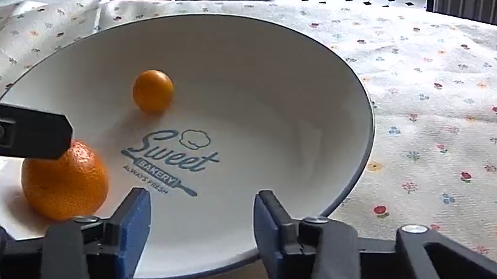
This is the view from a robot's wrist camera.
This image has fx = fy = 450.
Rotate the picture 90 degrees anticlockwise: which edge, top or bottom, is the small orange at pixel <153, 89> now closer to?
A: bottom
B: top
A
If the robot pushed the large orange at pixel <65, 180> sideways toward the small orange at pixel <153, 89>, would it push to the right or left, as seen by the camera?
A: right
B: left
A
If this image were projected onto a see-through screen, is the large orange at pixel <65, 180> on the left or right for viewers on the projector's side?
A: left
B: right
A
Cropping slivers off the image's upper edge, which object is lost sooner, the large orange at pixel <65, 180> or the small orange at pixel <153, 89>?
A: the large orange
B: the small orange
B
